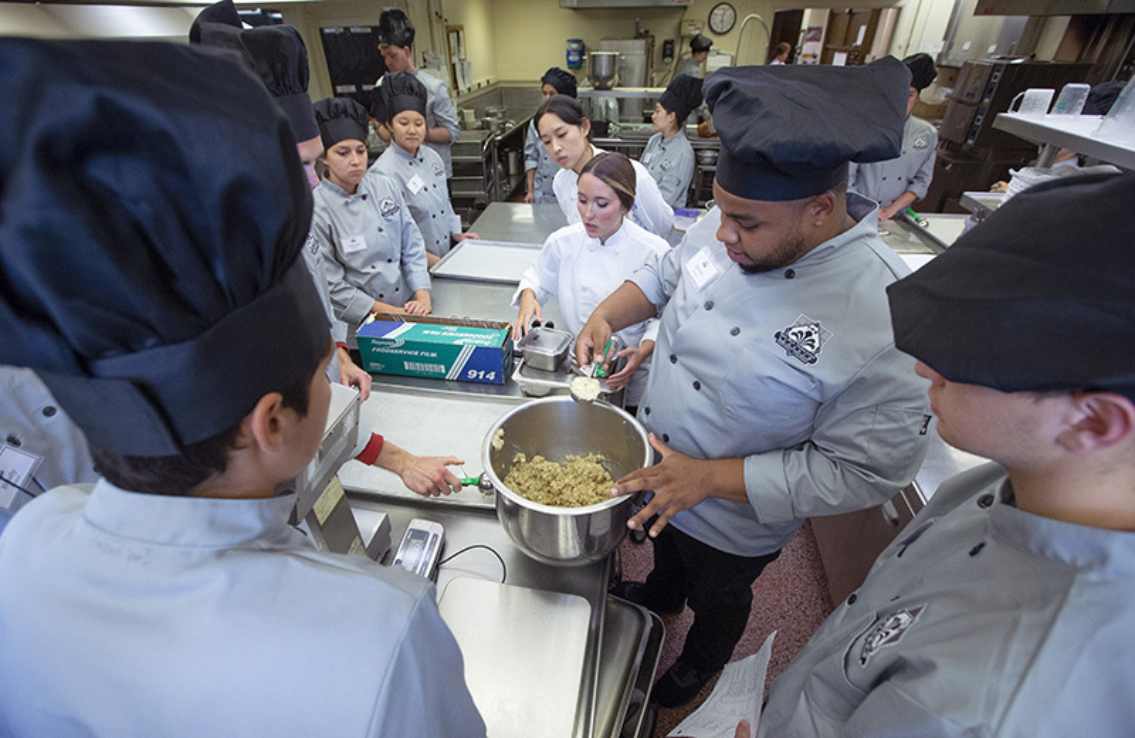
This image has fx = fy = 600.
Q: From the camera, how far is the gray chef coat seen at [785, 379]? Measure in inches. No need to be exact. Tell me briefly.
A: I'd estimate 45 inches.
Q: From the camera, how far is the black chef hat seen at [803, 124]? Measure in inches. No need to be exact. Tell me briefly.
A: I'd estimate 39 inches.
Q: From the camera, how far is the woman with dark hair seen at [595, 263]? Measure in inches. No need to be exact. Tell me briefly.
A: I'd estimate 79 inches.
Q: From the camera, how far is the cardboard box seen at [437, 348]? Measure in inches. No need to be exact. Tell me briefly.
A: I'd estimate 69 inches.
Q: From the camera, how far is the spot at [175, 395]? Measure in inches. No need to be exact. Tell me briefly.
A: I'd estimate 23 inches.
